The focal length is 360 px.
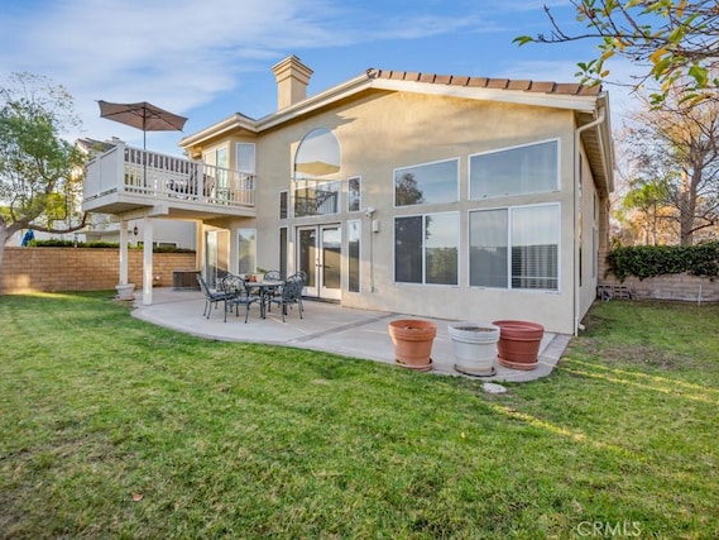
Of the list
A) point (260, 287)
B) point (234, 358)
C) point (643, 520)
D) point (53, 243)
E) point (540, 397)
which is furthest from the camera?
point (53, 243)

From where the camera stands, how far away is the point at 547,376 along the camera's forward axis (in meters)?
4.38

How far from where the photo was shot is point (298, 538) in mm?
1789

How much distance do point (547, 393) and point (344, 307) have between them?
5936 millimetres

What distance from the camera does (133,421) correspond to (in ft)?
9.46

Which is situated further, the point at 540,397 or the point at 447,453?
the point at 540,397

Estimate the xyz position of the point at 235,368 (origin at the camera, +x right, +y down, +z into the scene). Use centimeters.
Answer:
(-152, 120, 429)

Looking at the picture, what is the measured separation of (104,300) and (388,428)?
1023 centimetres

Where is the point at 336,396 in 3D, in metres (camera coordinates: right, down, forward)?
(-0.23, 1.26, 3.54)

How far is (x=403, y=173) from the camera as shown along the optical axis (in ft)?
27.6

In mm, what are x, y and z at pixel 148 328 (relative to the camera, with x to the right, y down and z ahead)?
(-3909, 1073, 6435)

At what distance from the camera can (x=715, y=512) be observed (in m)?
2.07

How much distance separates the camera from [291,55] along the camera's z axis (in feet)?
36.3

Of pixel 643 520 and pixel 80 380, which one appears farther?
pixel 80 380

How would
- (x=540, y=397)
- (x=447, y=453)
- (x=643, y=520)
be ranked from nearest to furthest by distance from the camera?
1. (x=643, y=520)
2. (x=447, y=453)
3. (x=540, y=397)

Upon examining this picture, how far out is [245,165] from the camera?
11936mm

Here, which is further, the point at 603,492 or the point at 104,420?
the point at 104,420

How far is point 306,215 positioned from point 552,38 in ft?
27.2

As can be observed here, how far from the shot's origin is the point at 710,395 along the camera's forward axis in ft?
12.7

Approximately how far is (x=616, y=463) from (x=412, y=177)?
22.1 ft

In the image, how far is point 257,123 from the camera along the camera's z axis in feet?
36.6

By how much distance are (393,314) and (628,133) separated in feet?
45.7

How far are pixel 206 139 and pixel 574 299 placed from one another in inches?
477
